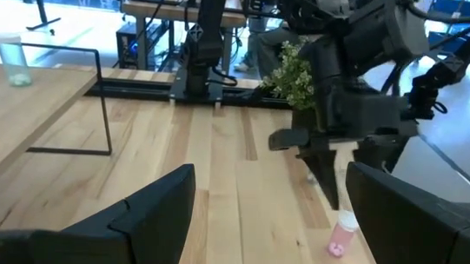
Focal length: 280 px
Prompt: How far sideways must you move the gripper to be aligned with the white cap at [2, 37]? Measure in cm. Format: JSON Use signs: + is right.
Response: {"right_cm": -29.0}

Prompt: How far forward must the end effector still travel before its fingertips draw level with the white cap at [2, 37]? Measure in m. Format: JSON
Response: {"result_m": 0.238}

